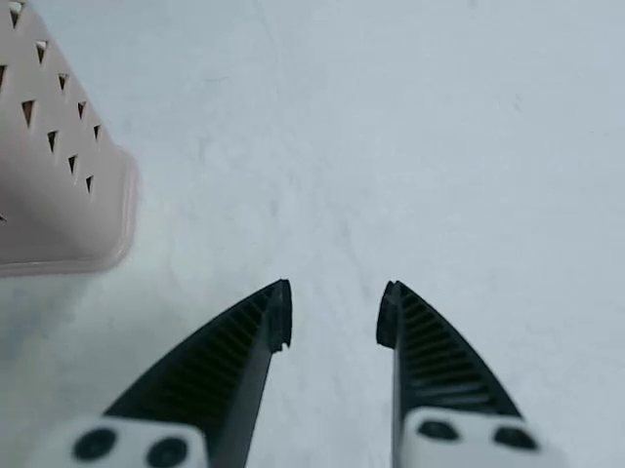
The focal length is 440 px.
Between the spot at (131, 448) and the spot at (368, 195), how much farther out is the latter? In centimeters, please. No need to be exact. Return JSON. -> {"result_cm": 18}
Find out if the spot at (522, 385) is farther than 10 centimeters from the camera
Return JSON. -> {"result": true}
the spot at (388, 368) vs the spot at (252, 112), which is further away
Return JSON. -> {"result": "spot at (252, 112)"}
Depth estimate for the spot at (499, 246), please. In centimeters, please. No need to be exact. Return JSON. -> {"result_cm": 24}
